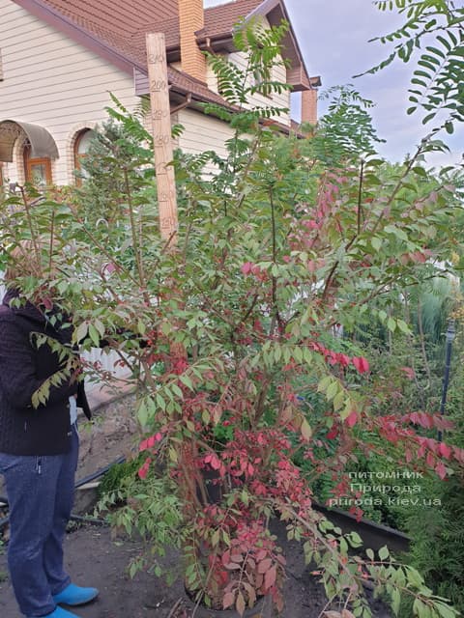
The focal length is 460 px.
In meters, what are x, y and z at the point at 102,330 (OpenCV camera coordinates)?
(-0.36, 0.06, 1.29)

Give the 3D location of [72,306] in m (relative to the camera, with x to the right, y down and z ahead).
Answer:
(-0.57, -0.01, 1.61)

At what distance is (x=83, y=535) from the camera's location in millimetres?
3102

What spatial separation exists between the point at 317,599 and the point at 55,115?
10.7 m

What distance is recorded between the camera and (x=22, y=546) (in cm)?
212

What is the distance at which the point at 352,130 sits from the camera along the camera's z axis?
111 inches

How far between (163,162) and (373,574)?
165 centimetres

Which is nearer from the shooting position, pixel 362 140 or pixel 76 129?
pixel 362 140

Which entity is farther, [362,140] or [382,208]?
[362,140]

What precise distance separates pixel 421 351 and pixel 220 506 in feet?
8.35

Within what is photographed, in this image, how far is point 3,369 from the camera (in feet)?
6.39

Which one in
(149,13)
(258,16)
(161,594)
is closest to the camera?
(258,16)

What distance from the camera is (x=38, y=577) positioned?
7.16 feet

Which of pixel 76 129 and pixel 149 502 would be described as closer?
pixel 149 502

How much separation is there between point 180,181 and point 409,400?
2697 millimetres

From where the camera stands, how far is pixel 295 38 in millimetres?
11586

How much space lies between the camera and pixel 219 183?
173 cm

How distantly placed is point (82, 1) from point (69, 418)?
12374 mm

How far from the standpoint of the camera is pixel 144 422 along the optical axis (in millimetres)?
1307

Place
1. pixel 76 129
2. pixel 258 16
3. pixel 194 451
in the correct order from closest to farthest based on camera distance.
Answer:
pixel 258 16, pixel 194 451, pixel 76 129

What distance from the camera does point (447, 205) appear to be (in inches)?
57.8

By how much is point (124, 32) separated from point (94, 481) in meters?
11.9

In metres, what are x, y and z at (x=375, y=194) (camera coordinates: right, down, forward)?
(0.47, -0.37, 1.49)
